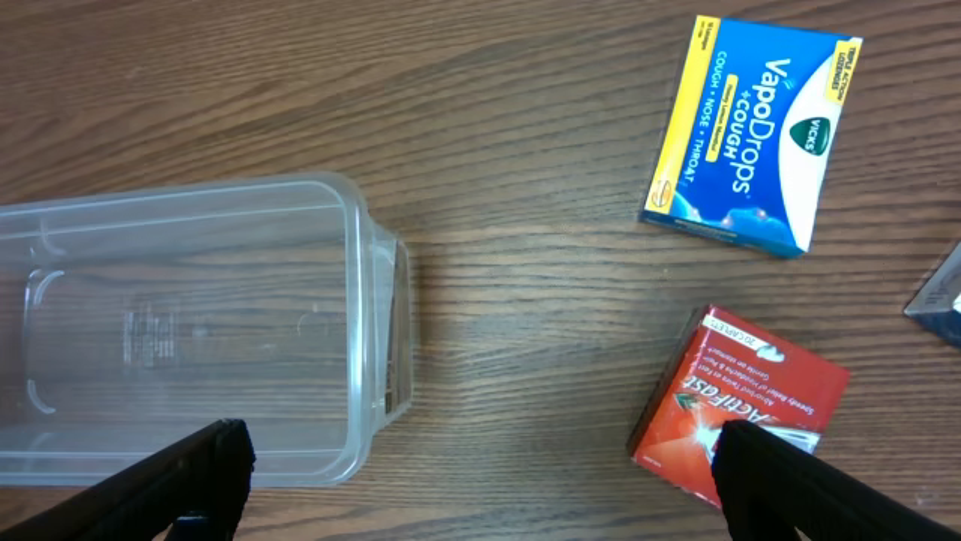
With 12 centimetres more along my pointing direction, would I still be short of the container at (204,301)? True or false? true
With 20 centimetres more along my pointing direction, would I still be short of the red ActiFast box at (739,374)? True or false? false
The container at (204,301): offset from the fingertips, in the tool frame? 7.4 inches to the left, 3.4 inches down, 8.6 inches forward
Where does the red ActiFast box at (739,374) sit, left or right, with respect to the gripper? right
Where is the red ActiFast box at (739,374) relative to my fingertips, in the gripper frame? 5.0 inches to the right, 2.9 inches down, 4.8 inches forward
